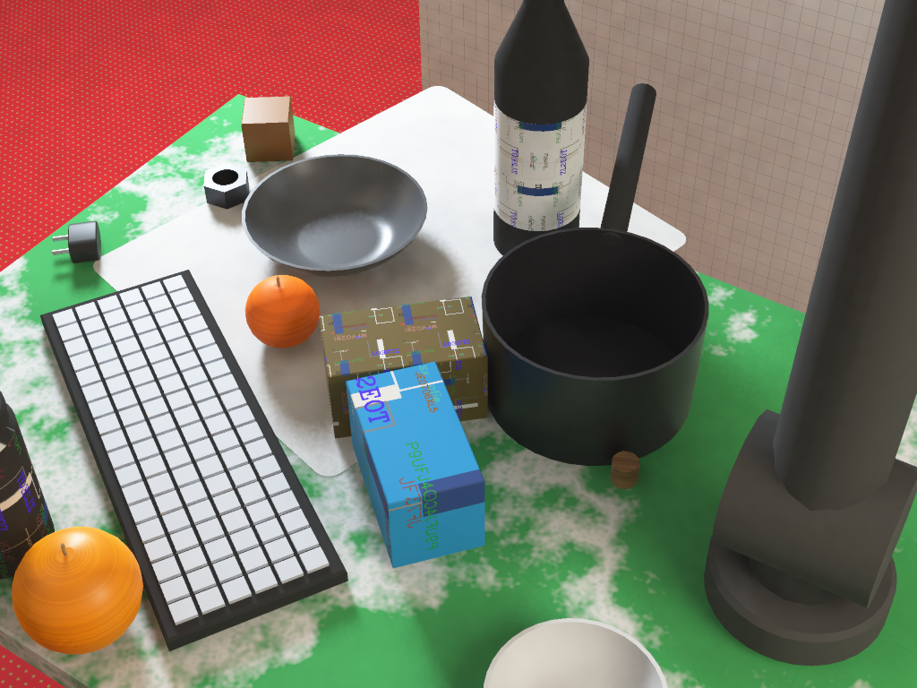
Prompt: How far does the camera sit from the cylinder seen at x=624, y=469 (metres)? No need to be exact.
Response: 1.00 metres

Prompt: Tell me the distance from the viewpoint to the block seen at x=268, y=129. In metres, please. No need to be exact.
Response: 1.28 metres

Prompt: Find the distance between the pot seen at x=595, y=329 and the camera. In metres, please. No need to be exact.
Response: 1.13 metres

